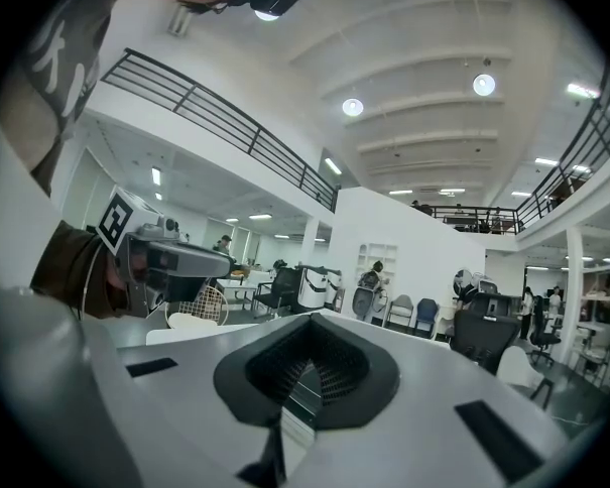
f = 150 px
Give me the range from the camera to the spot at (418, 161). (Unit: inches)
about 166.4 in
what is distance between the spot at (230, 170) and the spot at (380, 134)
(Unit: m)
about 4.634 m
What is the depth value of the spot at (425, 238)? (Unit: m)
about 2.822 m
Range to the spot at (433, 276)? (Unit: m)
about 2.602 m
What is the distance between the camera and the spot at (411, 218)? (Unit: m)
about 3.053 m
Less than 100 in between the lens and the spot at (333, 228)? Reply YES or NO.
NO
